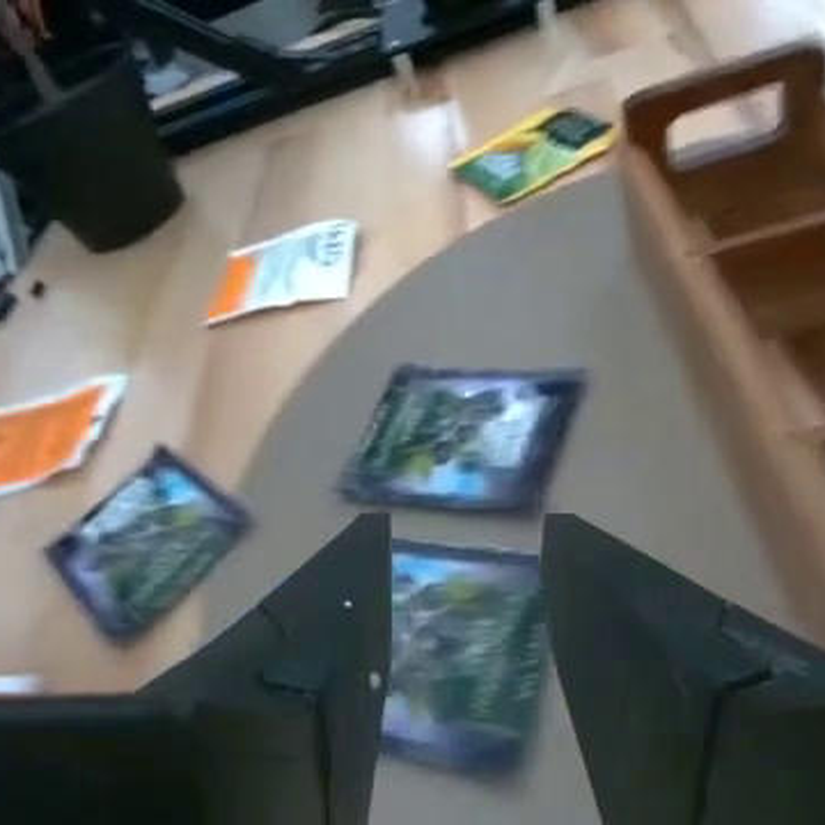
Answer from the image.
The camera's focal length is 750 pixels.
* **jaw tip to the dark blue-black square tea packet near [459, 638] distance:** 109 millimetres
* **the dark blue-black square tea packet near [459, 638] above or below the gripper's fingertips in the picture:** below
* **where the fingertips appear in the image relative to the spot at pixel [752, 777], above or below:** above
